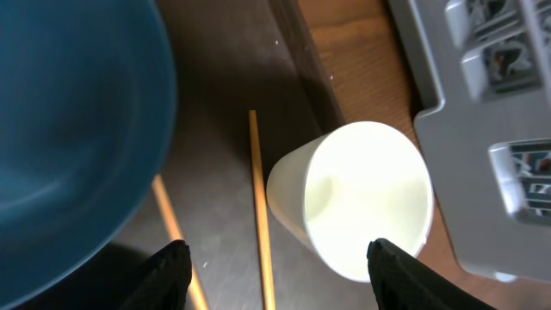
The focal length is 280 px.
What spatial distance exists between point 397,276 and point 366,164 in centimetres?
10.3

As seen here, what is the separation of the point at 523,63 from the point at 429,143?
89 mm

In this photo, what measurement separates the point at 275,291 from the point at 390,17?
0.25m

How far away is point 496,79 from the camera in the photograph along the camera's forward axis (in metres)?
0.19

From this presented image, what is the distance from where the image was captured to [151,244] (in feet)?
0.57

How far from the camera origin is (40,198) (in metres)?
0.15

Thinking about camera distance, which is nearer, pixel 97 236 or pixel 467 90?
pixel 97 236

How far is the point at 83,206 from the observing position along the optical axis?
0.483ft

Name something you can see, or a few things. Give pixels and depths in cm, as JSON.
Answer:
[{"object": "blue curved dish", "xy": [69, 129], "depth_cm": 15.9}]

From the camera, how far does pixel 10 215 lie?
5.76 inches

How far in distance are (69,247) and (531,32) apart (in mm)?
273

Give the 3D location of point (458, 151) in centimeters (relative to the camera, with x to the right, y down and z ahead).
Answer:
(14.6, -0.3, 22.5)

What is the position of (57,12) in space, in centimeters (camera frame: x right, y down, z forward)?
(-12.4, -8.0, 15.5)

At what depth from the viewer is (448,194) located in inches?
9.70

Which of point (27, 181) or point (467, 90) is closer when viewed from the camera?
point (27, 181)

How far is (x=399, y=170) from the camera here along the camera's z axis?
0.15 m

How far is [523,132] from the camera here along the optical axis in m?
0.18

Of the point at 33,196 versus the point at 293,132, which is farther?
the point at 293,132
